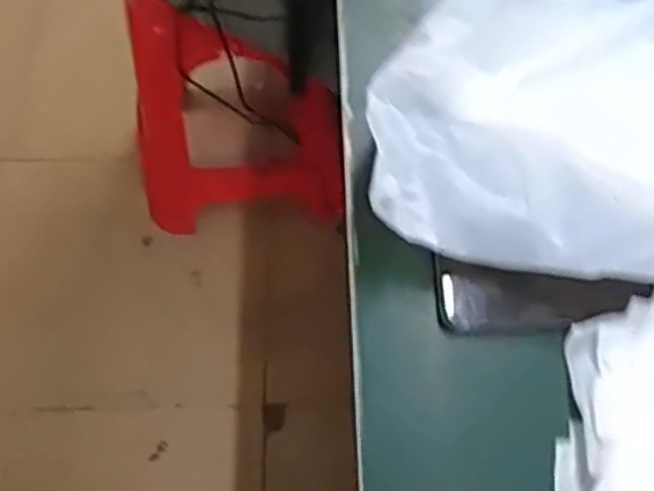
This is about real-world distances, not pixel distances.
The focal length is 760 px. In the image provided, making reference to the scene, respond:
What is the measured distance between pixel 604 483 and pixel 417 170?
204 millimetres

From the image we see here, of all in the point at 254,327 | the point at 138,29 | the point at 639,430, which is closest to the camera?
the point at 639,430

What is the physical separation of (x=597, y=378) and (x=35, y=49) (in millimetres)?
2159

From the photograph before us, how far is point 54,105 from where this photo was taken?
232.7 cm

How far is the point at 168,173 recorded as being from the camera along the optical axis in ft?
4.40

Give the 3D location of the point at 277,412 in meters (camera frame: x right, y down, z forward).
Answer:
(-0.081, 0.273, 1.226)

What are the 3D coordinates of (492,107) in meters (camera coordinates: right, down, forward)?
(0.104, -0.086, 0.486)

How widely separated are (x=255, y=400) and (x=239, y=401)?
0.03 meters

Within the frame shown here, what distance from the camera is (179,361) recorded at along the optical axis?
1286 millimetres

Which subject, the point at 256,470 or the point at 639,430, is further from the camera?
the point at 256,470

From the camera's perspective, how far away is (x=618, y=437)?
0.38 metres

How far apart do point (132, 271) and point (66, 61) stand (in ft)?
3.55

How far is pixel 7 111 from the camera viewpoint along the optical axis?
228.5cm

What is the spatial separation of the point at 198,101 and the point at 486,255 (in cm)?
119.4

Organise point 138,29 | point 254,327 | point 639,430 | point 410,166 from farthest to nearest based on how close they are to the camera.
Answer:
point 254,327 > point 138,29 > point 410,166 > point 639,430

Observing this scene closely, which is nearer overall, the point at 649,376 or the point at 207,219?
the point at 649,376

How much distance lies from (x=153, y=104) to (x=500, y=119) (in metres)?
0.84

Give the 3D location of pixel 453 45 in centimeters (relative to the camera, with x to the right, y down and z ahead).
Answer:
(7.9, -12.4, 48.8)

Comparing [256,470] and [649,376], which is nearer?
[649,376]

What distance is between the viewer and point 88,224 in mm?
1449

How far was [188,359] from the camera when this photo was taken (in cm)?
128.7

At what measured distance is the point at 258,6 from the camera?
96.9 cm

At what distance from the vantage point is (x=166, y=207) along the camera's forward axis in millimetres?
1373
